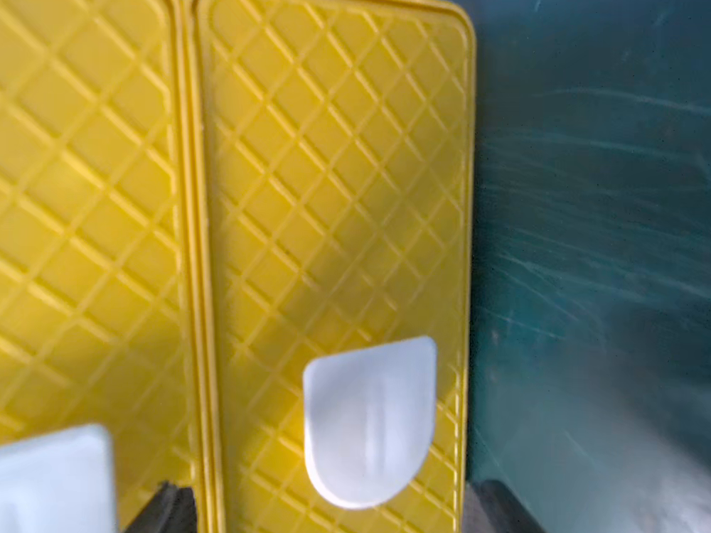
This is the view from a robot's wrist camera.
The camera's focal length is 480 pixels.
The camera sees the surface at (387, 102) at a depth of 11.1 centimetres.
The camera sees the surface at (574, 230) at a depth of 11.2 centimetres.
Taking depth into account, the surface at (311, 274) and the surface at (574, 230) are 6.0 centimetres apart.
